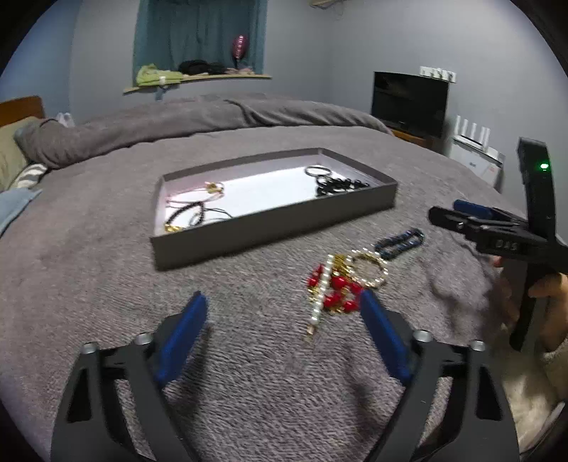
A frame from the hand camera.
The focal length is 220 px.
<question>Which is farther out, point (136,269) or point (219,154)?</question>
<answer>Point (219,154)</answer>
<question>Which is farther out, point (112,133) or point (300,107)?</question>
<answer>Point (300,107)</answer>
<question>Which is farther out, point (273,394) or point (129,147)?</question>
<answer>Point (129,147)</answer>
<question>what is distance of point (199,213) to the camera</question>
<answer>25.6 cm</answer>
